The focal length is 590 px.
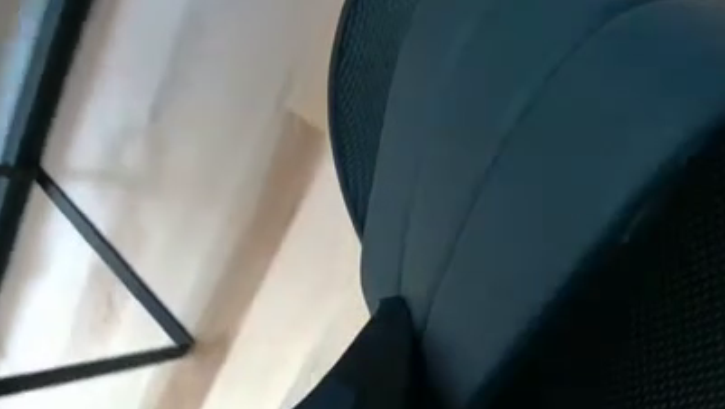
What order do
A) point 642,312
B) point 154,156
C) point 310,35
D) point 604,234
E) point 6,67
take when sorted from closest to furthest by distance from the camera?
1. point 604,234
2. point 642,312
3. point 6,67
4. point 310,35
5. point 154,156

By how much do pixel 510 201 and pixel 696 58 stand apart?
0.028 metres

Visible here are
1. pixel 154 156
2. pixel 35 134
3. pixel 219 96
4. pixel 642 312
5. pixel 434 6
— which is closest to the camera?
pixel 642 312

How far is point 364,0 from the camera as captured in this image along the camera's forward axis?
139 millimetres

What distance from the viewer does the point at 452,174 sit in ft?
0.308

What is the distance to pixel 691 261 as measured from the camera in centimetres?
9.0

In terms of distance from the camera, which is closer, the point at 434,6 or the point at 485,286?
the point at 485,286

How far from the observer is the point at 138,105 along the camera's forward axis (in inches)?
14.45

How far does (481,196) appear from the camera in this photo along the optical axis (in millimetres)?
86

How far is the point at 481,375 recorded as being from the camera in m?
0.074

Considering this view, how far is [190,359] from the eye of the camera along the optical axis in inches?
13.17

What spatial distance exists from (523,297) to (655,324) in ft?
0.111

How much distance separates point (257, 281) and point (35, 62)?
24.2cm

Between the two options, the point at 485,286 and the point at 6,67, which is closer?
the point at 485,286

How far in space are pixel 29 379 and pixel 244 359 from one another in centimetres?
10.0

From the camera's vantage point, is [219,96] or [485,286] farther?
[219,96]

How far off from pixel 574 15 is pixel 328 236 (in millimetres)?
207

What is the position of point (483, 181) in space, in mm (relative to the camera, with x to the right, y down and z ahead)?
(18, -3, 86)

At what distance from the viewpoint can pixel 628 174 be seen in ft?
0.220

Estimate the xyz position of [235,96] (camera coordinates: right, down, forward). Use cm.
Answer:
(-6.8, -5.8, 31.9)

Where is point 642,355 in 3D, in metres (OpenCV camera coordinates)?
(0.046, 0.025, 0.094)

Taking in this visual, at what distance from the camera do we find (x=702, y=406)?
3.69 inches

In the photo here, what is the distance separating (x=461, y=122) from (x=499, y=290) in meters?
0.029
